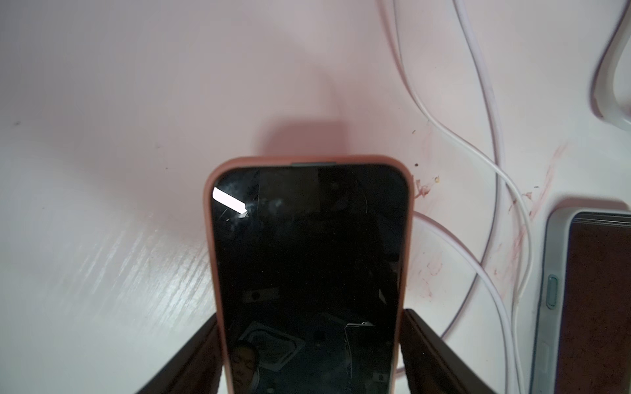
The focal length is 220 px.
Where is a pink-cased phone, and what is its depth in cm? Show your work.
Location: (307, 239)
Endpoints: (211, 274), (407, 274)
Size in pixels = 407 - 211 = 196 px
Actual size ≈ 7.0 cm
Distance from the camera = focal length · actual size / size in pixels = 220 · 7.0 / 196 = 7.9 cm
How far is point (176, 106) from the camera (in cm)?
11.2
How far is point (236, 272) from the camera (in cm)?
7.7
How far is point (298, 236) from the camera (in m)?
0.076
